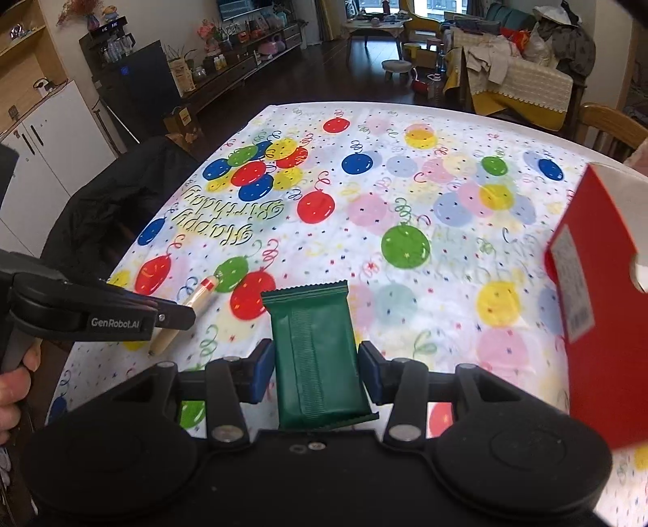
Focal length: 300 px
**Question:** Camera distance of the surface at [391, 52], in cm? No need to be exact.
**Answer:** 284 cm

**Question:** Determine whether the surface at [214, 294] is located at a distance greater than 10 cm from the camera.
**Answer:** yes

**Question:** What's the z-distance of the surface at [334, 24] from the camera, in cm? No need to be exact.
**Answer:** 338 cm

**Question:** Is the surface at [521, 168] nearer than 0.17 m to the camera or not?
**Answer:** no

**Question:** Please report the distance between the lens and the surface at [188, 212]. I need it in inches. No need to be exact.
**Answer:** 14 in

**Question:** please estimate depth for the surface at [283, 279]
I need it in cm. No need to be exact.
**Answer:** 26 cm

